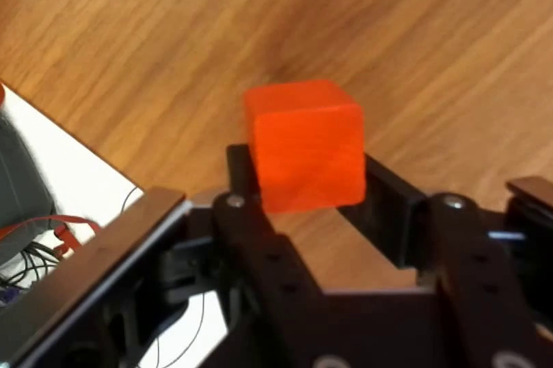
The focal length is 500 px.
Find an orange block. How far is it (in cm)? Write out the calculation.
Position in the image: (305, 117)
Edges: (250, 151), (363, 139)
Apparent size = √((363 - 250)² + (151 - 139)²) = 114 px
Real size ≈ 3.2 cm
Depth = focal length × real size / apparent size = 500 × 3.2 / 114 = 14.0 cm
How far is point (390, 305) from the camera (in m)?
0.094
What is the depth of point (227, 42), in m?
0.189
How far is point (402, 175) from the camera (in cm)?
20.8
